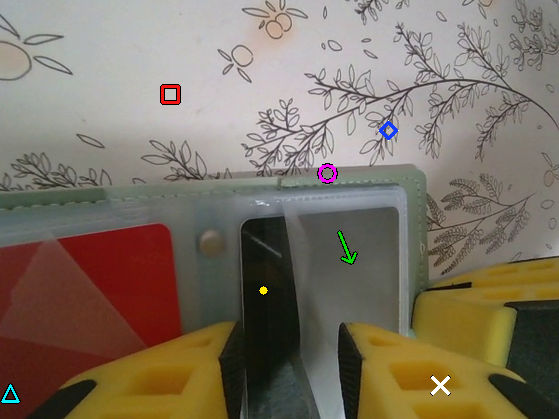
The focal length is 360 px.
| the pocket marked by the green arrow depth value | 11 cm. |
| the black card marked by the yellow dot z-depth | 10 cm. |
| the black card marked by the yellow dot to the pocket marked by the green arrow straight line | 3 cm. |
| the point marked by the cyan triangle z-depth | 7 cm. |
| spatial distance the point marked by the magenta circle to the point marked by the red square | 5 cm. |
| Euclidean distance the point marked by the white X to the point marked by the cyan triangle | 8 cm. |
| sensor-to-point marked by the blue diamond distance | 12 cm. |
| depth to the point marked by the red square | 9 cm. |
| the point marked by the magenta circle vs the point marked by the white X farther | The point marked by the magenta circle. |
